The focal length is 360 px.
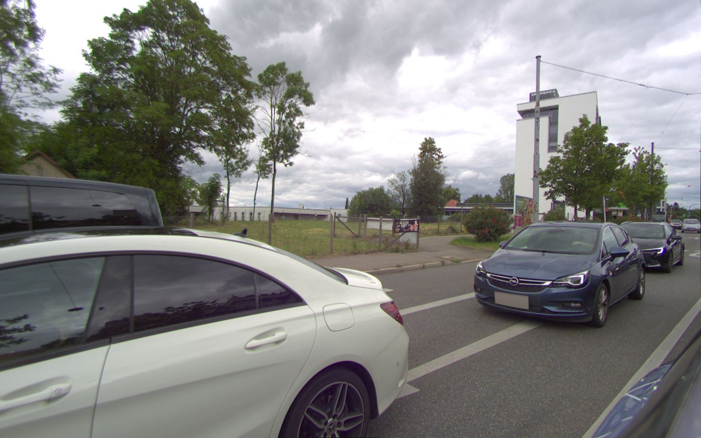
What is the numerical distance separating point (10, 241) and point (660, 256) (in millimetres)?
13351

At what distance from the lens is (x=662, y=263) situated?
10.2 meters

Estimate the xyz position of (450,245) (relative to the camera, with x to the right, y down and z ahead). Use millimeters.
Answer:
(5019, 1389, 17357)

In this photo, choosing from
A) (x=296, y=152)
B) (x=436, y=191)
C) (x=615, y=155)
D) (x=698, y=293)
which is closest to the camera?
(x=698, y=293)

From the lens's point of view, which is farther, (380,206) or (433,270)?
(380,206)

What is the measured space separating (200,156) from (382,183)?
37.5 m

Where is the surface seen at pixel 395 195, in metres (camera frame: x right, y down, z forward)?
(8.30, -3.14, 60.24)

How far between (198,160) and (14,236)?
23.9 meters

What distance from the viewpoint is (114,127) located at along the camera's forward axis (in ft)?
76.6

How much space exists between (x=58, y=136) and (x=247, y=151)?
18528 mm

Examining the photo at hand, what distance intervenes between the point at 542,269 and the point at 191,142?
27.3 metres

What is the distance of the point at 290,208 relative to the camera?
61950mm

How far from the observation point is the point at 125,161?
21219mm

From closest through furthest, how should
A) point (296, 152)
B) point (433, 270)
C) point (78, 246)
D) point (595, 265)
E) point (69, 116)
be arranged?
point (78, 246), point (595, 265), point (433, 270), point (69, 116), point (296, 152)

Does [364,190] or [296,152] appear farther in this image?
[364,190]

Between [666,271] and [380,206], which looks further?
[380,206]

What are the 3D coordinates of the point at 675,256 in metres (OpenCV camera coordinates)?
(9.65, 1.17, 10.61)

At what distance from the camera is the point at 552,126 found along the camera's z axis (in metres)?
72.0

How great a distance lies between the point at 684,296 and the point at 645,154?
49.7 m

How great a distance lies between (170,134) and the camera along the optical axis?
2496 centimetres

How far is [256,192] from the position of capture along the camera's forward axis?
40673mm

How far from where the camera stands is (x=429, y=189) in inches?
2360

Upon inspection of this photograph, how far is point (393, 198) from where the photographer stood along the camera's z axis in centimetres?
6032
